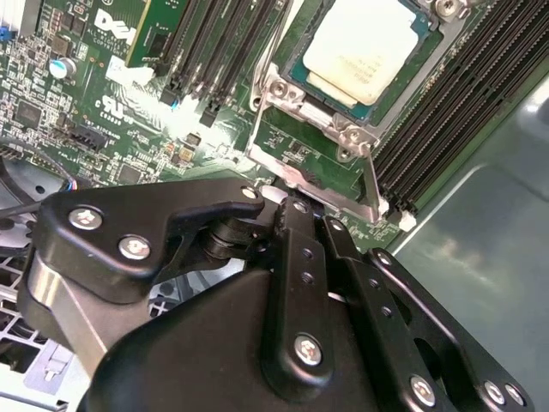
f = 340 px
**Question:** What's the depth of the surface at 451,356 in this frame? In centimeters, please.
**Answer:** Around 9.0 cm.

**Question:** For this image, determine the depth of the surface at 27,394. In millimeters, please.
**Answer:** Estimated at 168 mm.

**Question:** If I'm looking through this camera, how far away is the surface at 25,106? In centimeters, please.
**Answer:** That's 17.5 cm.

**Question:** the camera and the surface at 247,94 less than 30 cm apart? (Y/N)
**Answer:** Y

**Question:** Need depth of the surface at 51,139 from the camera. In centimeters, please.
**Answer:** Maybe 18.5 cm.

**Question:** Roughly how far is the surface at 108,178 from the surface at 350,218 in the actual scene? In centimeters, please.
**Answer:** approx 14.7 cm

